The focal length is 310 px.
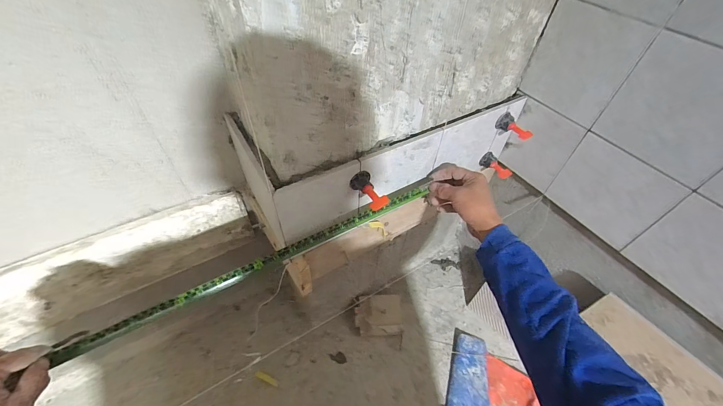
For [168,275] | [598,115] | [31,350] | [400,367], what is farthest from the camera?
[400,367]

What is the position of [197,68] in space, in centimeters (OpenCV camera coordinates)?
(-22.3, -18.3, 41.9)

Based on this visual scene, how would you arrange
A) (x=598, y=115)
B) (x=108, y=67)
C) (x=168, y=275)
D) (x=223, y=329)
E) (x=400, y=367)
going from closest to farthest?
(x=108, y=67) < (x=598, y=115) < (x=168, y=275) < (x=400, y=367) < (x=223, y=329)

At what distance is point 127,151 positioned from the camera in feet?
1.455

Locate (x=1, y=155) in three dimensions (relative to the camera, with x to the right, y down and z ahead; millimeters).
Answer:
(-425, -56, 365)

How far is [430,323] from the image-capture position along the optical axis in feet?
2.620

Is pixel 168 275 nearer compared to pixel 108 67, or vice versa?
pixel 108 67

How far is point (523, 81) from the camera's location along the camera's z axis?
54.3cm

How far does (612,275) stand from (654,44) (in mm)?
378

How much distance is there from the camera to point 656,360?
0.513m

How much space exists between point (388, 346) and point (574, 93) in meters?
0.634

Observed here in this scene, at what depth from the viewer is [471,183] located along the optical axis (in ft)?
1.560

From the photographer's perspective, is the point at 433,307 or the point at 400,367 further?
the point at 433,307

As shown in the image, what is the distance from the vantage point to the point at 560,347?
0.327m

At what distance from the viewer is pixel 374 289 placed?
31.16 inches

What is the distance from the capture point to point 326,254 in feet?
1.727

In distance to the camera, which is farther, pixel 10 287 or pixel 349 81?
pixel 10 287

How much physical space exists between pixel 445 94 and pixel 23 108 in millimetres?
518

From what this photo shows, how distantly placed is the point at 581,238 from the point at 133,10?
2.475 feet

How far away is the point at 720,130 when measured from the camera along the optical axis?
327 mm

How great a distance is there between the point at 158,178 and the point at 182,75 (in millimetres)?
178

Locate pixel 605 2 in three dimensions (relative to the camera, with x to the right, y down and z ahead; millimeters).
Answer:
(311, -256, 394)
